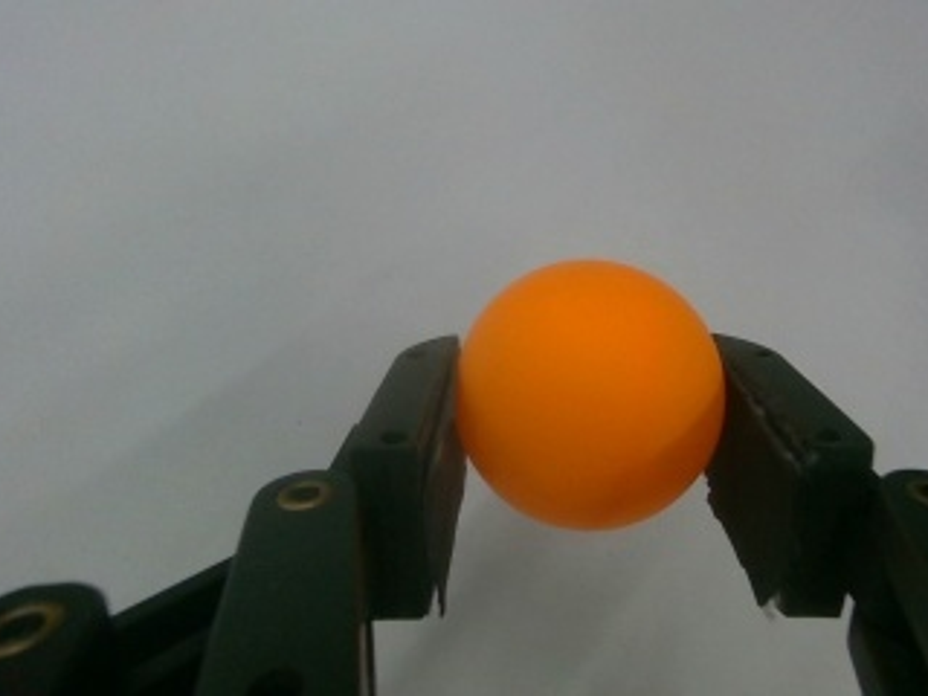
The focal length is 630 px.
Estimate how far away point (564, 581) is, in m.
0.149
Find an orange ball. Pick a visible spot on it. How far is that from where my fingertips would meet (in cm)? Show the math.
Where the fingertips would meet: at (576, 390), depth: about 11.4 cm
Orange ball: at (593, 387), depth: about 6.8 cm
Forward = object depth - fingertip depth = 6.8 - 11.4 = -4.6 cm
Right of the fingertips: about -0.2 cm
Down from the fingertips: about -0.3 cm
Distance = sqrt(forward^2 + right^2 + down^2) = sqrt((-4.6)^2 + (-0.2)^2 + (-0.3)^2) = 4.6 cm
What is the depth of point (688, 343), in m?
0.076
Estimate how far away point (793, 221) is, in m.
0.222
